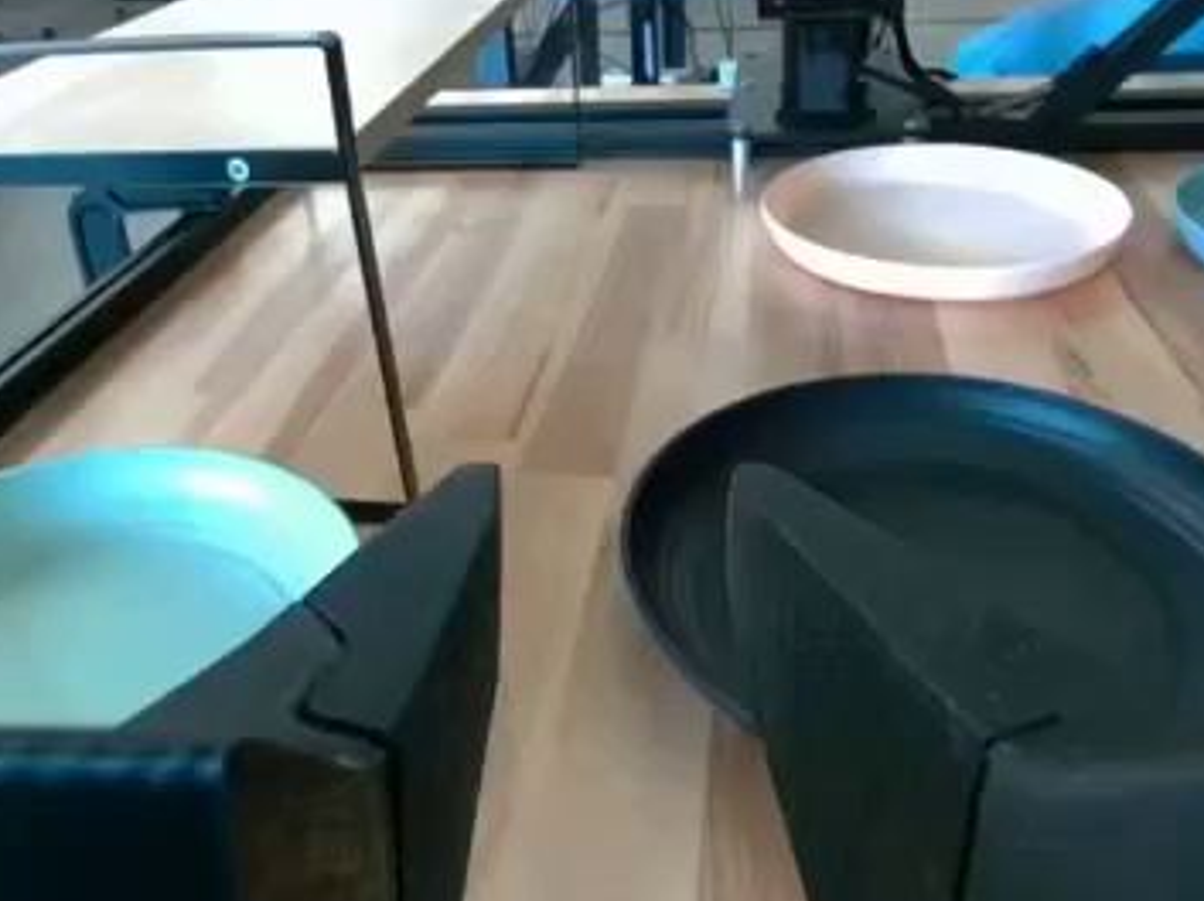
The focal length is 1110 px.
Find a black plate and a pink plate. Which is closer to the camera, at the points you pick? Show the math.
Black plate: pixel (1072, 513), depth ≈ 37.0 cm
Pink plate: pixel (943, 223), depth ≈ 61.1 cm
Comparison: 37.0 < 61.1
Closer: black plate
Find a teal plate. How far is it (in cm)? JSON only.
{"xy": [56, 588], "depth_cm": 38.7}
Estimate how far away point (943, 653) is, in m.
0.068
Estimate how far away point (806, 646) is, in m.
0.084
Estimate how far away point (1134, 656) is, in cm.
31.1
